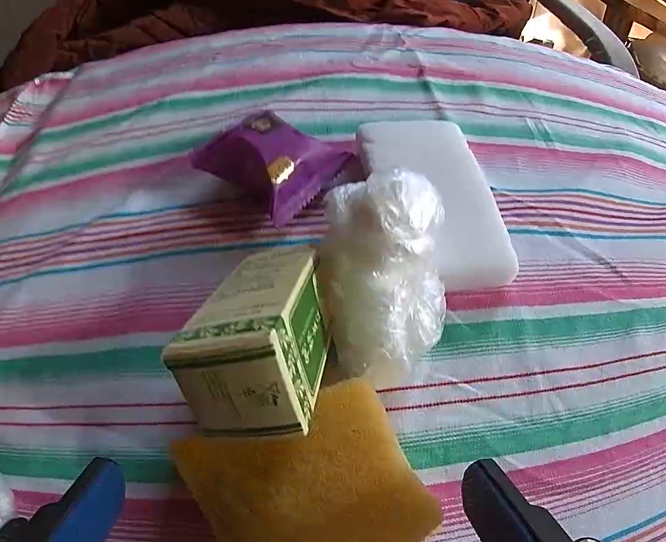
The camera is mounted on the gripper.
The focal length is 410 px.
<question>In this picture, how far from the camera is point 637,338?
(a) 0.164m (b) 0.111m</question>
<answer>a</answer>
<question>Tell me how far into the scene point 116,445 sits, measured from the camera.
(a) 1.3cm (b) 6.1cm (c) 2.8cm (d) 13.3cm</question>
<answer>d</answer>
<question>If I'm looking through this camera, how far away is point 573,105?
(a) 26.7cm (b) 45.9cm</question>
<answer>a</answer>
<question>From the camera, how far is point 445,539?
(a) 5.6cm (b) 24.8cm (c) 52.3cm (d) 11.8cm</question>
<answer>d</answer>
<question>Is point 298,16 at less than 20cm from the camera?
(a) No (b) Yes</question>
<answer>a</answer>
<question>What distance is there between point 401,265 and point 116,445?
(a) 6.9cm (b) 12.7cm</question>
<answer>b</answer>
